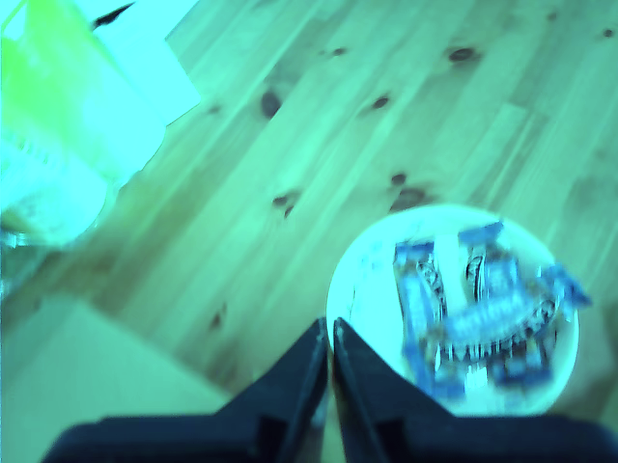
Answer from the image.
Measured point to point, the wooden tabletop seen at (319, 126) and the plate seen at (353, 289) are 212 mm apart.
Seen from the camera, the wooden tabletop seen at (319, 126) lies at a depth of 511 mm.
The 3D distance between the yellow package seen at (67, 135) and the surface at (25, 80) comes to 74 mm.
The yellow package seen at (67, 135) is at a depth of 464 mm.
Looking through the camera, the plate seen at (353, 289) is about 401 mm away.
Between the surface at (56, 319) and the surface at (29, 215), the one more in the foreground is the surface at (56, 319).
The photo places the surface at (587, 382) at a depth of 348 mm.
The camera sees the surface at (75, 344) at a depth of 286 mm.
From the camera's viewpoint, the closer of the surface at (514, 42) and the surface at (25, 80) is the surface at (25, 80).
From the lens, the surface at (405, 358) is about 370 mm away.
